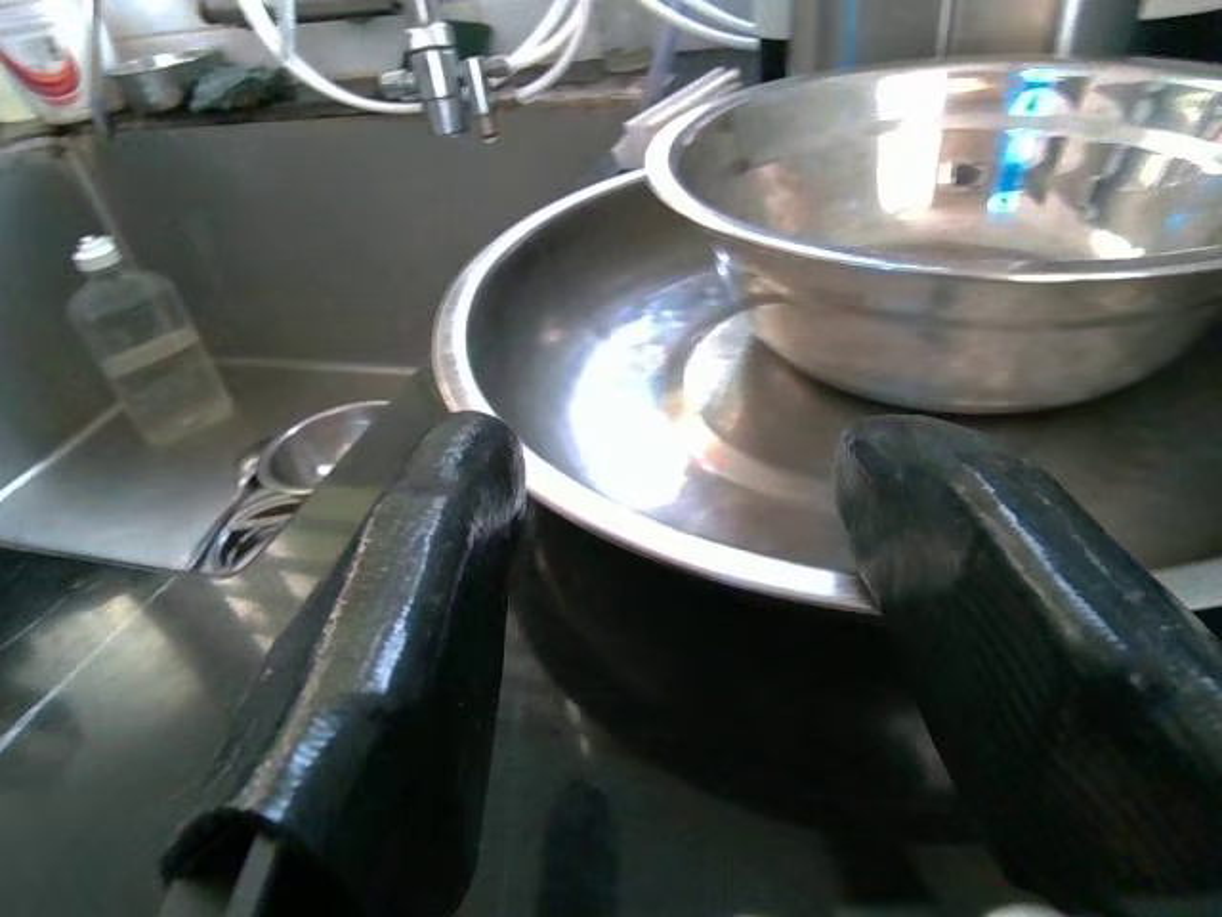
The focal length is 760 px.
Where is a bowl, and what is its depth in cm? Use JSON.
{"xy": [294, 463], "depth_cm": 53.9}
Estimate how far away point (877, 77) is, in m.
0.195
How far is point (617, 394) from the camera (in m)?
0.188
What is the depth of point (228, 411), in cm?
64.3
